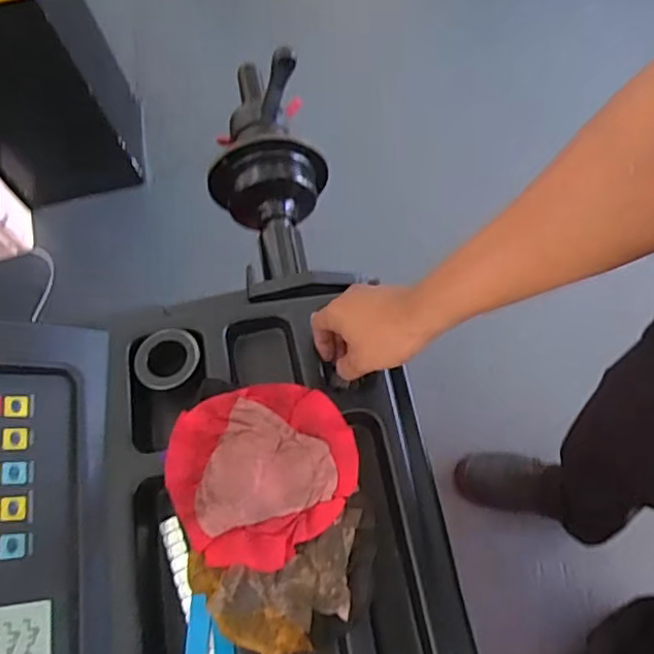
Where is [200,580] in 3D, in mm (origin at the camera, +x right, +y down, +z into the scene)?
(-102, 205, 496)

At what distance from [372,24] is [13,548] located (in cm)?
211.7

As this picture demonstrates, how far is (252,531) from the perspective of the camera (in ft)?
1.675

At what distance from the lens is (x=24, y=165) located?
1.553 m

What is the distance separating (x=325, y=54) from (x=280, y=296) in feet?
6.069

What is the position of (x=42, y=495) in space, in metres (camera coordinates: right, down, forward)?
(-0.242, 0.144, 0.523)

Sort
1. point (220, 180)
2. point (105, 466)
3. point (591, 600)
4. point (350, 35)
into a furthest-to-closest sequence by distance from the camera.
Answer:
point (350, 35) → point (591, 600) → point (220, 180) → point (105, 466)

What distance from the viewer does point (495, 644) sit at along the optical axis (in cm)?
120.6

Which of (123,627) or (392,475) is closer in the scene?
(123,627)

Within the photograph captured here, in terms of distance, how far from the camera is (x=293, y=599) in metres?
0.511

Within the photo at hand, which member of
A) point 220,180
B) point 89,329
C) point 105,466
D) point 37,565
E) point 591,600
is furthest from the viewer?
point 591,600

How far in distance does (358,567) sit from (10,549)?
0.282 meters

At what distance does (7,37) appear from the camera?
49.10 inches

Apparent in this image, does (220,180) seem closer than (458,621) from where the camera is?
No

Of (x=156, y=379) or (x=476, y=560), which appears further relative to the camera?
(x=476, y=560)

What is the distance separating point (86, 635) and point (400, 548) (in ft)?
0.912

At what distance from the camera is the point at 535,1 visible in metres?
2.064

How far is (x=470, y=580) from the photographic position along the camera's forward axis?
126.7cm

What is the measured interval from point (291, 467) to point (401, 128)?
6.797 feet

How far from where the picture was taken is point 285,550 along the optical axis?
517mm

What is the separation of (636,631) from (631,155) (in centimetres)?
89.4

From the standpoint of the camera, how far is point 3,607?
0.476m

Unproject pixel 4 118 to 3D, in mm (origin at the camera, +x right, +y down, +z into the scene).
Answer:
(-751, -486, 1429)
